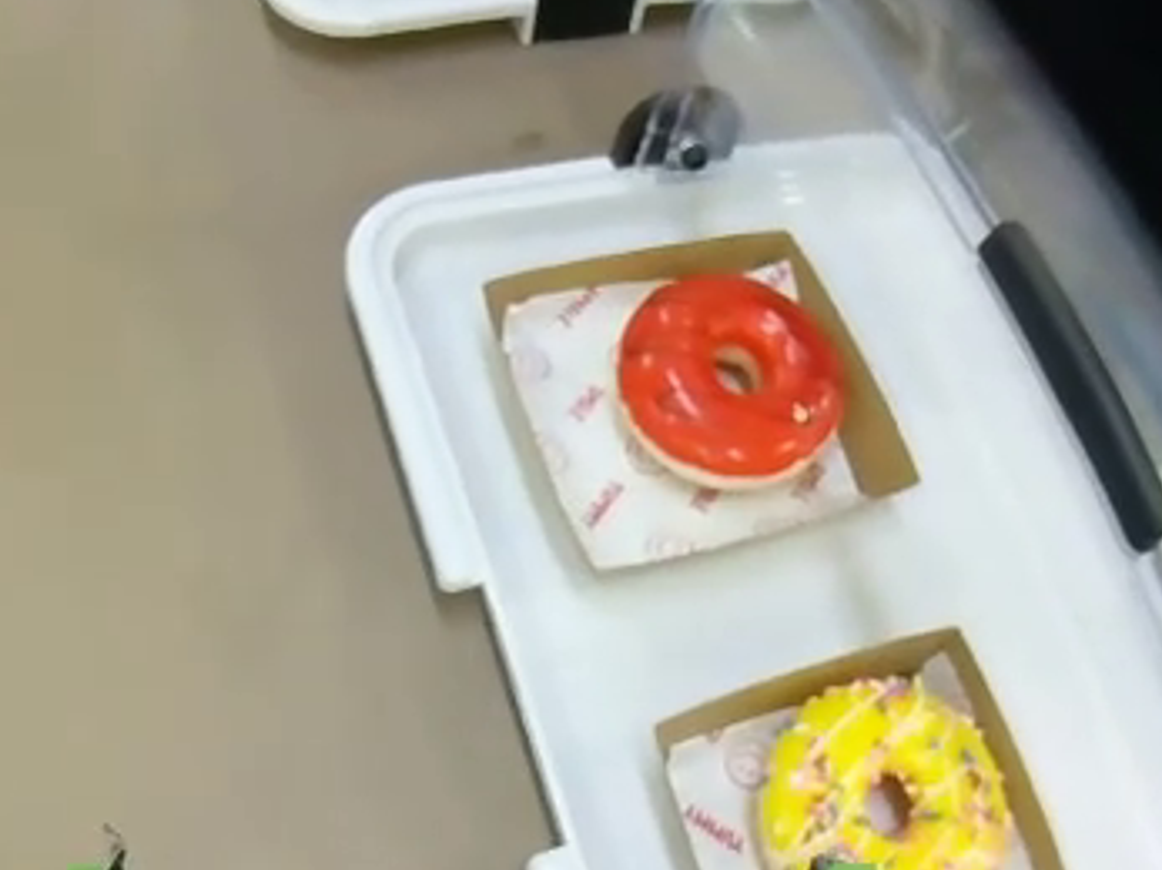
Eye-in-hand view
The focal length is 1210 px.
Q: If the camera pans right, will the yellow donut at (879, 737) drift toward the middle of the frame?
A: yes
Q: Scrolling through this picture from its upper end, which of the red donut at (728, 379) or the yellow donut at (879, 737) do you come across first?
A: the red donut
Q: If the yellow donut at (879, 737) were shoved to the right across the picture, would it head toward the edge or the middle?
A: the edge
